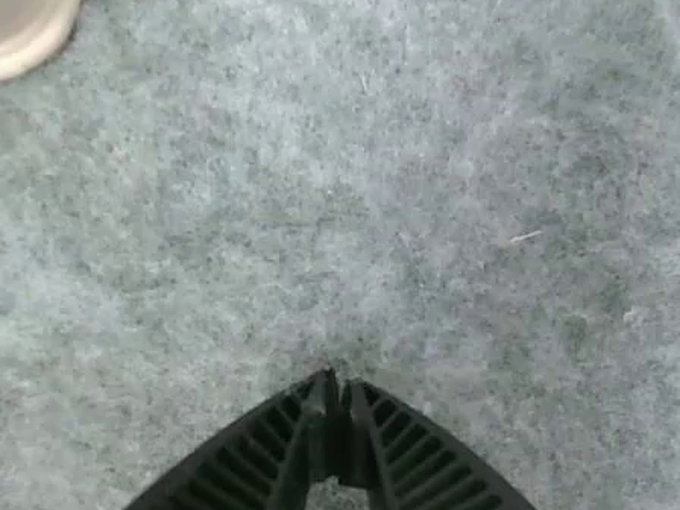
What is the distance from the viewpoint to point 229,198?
0.146m

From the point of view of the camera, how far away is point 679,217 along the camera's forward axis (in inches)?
6.24

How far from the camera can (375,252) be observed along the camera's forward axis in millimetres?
148

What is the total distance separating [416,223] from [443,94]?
0.100ft

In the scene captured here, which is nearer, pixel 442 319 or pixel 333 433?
pixel 333 433

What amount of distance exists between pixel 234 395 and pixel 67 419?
0.032 meters

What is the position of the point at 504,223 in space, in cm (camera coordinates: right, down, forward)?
(3.7, -0.7, 15.3)

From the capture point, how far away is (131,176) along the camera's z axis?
0.144m

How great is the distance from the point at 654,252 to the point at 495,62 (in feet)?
0.190

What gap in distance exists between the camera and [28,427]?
0.447 feet

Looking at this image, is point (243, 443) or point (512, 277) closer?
point (243, 443)

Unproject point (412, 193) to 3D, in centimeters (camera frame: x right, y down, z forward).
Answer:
(1.6, -1.4, 15.1)

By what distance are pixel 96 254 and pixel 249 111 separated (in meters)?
0.043

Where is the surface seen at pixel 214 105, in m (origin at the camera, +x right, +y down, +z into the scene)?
(-0.026, -0.031, 0.148)

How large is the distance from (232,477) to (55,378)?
5.7 cm

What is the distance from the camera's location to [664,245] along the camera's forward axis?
15.7 centimetres

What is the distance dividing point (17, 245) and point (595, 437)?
5.04 inches

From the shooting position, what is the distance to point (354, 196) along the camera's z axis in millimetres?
150

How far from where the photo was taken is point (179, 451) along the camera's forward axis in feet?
0.455

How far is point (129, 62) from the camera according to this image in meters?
0.147

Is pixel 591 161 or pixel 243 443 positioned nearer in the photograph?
pixel 243 443
